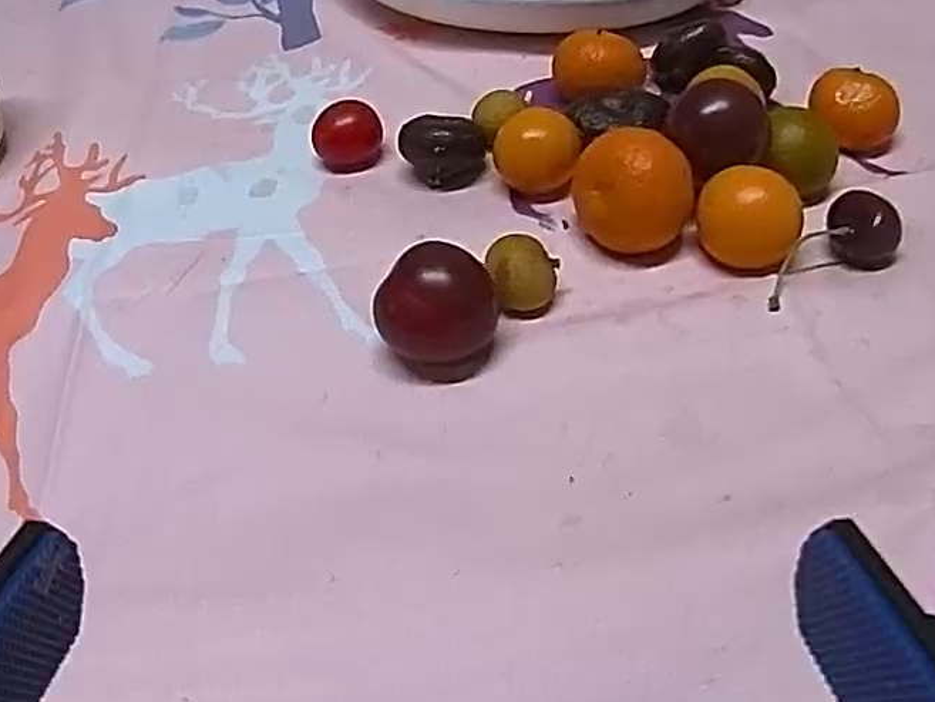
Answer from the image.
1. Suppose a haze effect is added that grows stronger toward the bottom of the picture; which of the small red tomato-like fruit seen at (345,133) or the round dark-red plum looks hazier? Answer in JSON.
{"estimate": "the round dark-red plum"}
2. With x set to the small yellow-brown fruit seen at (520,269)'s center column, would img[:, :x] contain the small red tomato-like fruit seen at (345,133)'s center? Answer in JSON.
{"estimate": "yes"}
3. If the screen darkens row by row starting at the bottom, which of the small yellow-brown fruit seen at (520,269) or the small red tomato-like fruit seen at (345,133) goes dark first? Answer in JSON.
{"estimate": "the small yellow-brown fruit"}
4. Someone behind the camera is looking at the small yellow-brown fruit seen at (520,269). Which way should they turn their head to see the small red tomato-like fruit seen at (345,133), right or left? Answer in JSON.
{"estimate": "left"}
